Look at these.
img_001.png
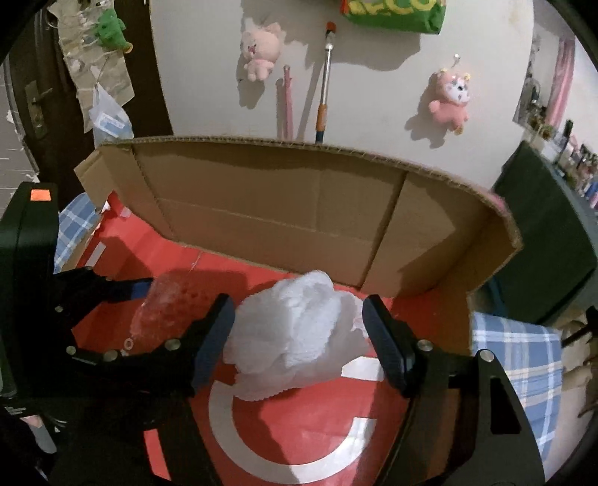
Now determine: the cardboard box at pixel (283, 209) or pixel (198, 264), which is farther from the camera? Pixel (198, 264)
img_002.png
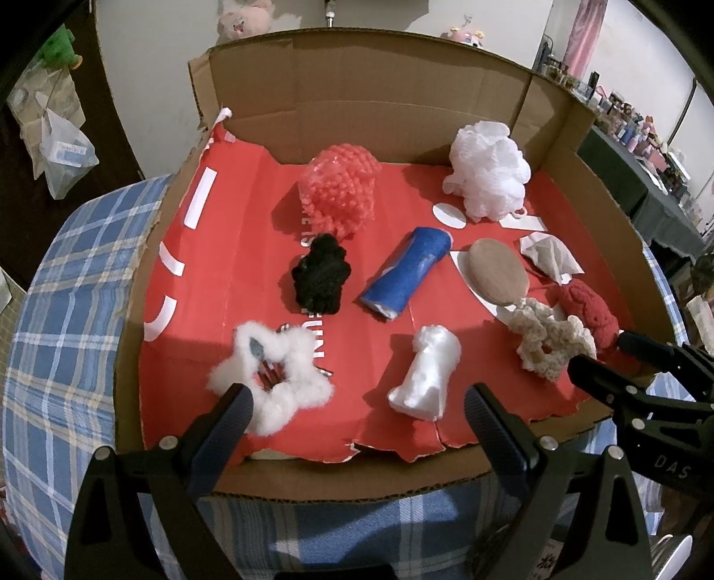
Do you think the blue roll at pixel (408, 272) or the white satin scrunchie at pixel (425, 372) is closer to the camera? The white satin scrunchie
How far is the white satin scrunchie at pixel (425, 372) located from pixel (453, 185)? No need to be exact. ~17 cm
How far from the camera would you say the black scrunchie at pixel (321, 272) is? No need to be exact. ~15 cm
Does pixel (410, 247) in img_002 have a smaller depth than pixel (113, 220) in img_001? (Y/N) Y
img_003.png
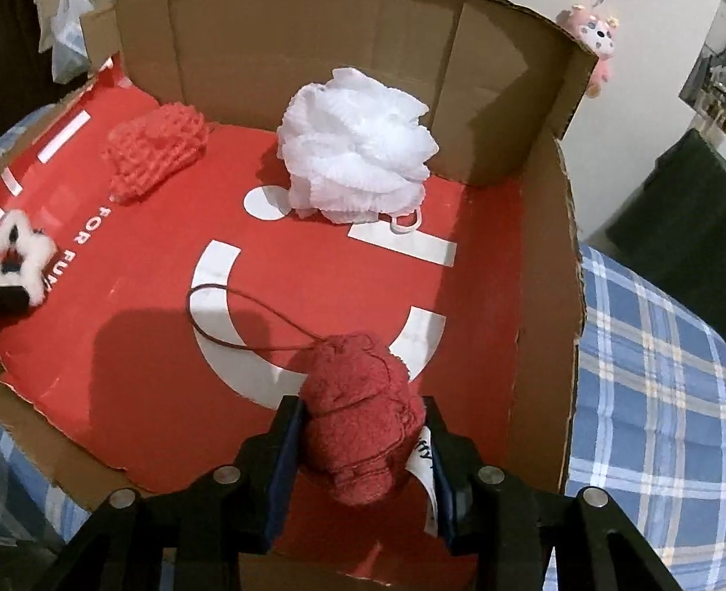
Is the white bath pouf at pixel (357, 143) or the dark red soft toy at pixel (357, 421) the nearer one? The dark red soft toy
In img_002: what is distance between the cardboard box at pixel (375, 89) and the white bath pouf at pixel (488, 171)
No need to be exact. ~12 cm
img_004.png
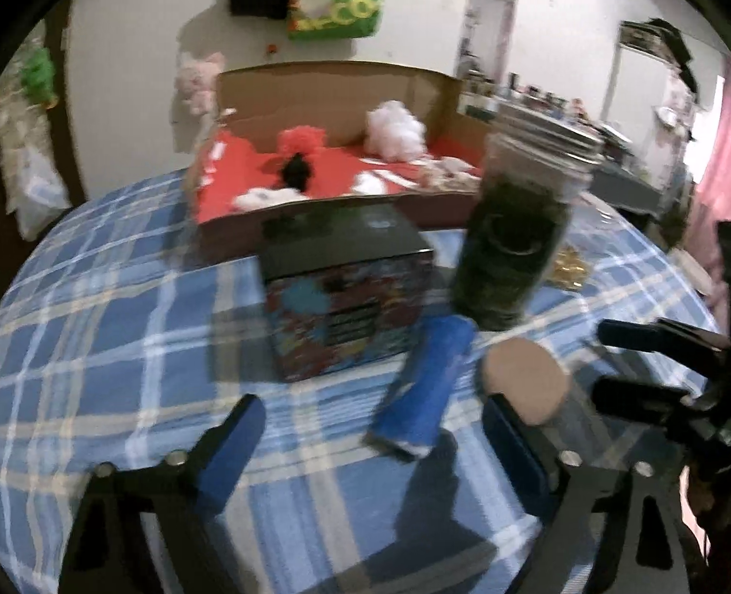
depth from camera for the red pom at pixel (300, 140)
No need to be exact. ~30 cm
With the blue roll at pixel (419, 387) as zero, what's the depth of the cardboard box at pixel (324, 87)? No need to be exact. ~22 cm
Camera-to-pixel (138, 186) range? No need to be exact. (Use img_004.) ~33 cm
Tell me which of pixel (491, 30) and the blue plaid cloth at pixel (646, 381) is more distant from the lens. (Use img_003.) The blue plaid cloth at pixel (646, 381)
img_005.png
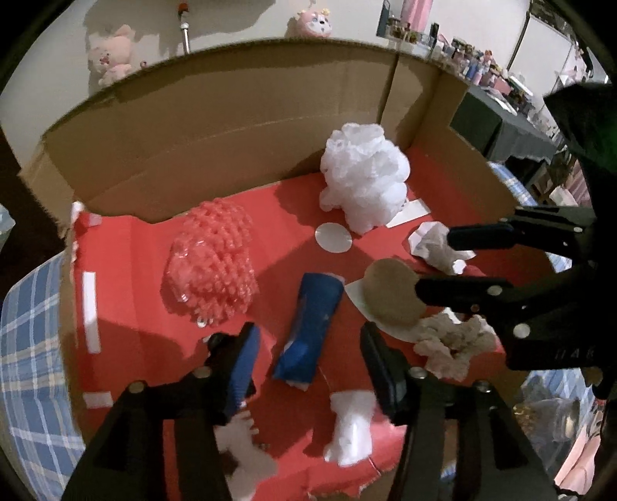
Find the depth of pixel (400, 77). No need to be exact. ~15 cm
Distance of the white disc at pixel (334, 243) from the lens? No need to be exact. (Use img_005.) ~19 cm
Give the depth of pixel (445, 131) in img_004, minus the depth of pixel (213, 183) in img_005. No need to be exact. 25 cm
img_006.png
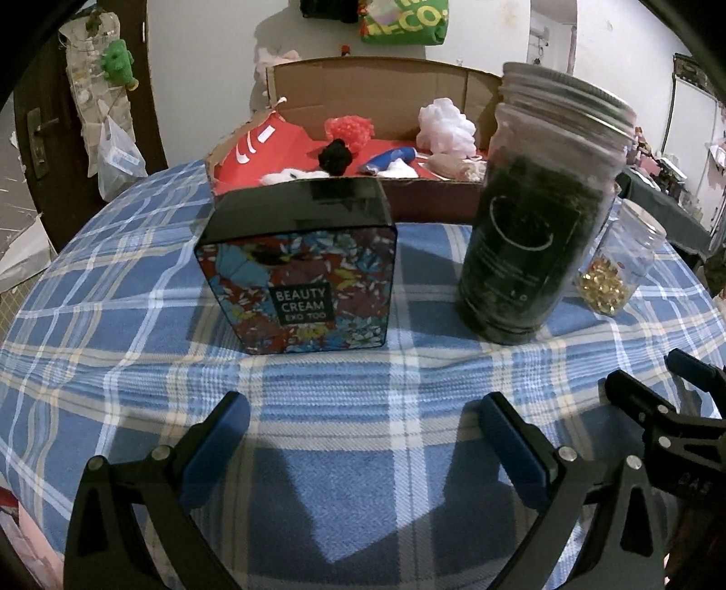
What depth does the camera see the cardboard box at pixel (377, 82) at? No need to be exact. ~29 cm
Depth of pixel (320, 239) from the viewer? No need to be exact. ~8 cm
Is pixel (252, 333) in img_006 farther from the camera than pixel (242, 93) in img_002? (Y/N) N
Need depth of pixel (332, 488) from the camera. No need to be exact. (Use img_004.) ~10 cm
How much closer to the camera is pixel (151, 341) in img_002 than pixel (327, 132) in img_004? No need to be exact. 28 cm
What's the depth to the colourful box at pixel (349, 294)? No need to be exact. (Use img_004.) ~11 cm
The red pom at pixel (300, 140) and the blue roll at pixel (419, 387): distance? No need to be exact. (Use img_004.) ~29 cm
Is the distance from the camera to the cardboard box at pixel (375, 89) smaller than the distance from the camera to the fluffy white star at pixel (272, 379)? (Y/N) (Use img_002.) N
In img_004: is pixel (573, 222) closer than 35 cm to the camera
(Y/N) Y
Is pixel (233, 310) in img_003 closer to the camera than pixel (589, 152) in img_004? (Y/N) N
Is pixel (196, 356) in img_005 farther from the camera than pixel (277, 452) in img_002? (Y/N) Y
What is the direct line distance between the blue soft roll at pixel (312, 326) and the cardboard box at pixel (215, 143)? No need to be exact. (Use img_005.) ~15 cm
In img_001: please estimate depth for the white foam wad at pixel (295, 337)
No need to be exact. ~12 cm
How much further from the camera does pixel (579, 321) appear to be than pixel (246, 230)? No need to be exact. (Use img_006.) ~6 cm
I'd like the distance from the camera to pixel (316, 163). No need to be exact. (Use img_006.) ~29 cm
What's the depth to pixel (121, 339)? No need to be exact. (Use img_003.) ~15 cm
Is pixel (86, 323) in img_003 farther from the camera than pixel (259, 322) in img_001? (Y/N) Y
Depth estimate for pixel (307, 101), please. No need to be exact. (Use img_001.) ~87 cm
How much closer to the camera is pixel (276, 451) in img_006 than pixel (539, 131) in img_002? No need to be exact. 10 cm
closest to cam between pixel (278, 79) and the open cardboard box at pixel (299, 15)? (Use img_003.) The open cardboard box at pixel (299, 15)
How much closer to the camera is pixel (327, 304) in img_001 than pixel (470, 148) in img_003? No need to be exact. 9 cm
